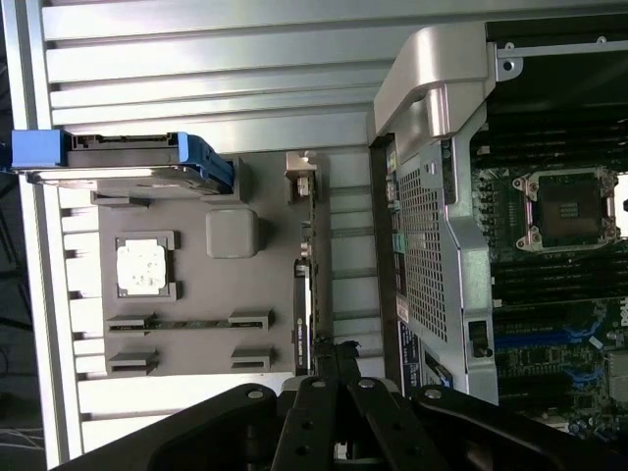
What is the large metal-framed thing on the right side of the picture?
It is an open computer case with a motherboard inside.
Let me know the depth of the tray near (196, 284). I need it in inches.
about 14 inches
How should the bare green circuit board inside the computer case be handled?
Gently, by its edges, avoiding static.
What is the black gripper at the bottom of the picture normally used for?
It is used for grasping and moving objects.
Quick sanity check: the point near (302, 304) more than 5.1 inches out from the camera? Write 1 for yes and 0 for no.
1
